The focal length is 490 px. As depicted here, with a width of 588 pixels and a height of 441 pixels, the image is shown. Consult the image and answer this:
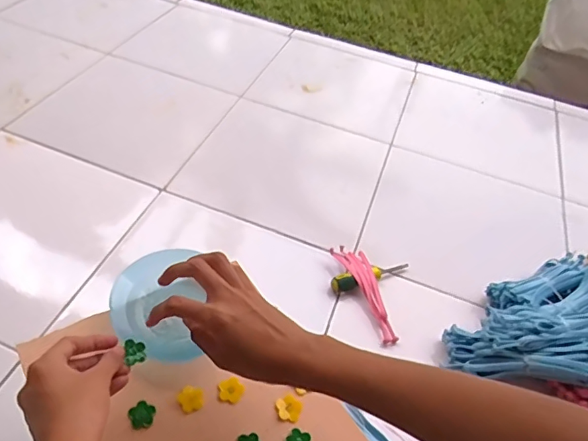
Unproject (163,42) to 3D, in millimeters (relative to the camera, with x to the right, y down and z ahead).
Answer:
(-394, -538, 1440)

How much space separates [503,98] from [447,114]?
0.14 metres

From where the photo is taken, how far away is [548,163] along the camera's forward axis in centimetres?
127.4

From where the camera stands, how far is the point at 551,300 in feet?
2.75

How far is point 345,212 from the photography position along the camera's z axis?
194.3cm

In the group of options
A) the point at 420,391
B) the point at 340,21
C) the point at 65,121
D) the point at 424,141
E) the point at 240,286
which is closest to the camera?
the point at 420,391

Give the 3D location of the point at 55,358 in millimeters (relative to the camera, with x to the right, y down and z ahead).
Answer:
(-177, 102, 349)

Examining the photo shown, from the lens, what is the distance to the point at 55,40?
1219 millimetres

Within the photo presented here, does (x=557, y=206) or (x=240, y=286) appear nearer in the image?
(x=240, y=286)

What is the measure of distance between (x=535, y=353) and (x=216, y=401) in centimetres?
51.2

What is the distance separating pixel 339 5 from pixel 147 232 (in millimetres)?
1603

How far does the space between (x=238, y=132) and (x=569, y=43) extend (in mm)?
1326

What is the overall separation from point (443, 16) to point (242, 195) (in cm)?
121.2

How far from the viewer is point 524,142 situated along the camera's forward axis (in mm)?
1338

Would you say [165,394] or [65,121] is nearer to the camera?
[165,394]

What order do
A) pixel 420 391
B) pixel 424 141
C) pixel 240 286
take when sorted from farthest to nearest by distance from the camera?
pixel 424 141
pixel 240 286
pixel 420 391

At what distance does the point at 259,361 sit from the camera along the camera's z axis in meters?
0.38

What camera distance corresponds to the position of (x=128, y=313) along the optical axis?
0.48 metres

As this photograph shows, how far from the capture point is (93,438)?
30.3 centimetres

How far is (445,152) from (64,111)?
100.5 cm

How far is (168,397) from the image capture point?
440mm

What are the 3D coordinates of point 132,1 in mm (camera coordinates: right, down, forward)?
(-482, -652, 1408)

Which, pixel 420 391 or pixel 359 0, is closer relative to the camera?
pixel 420 391
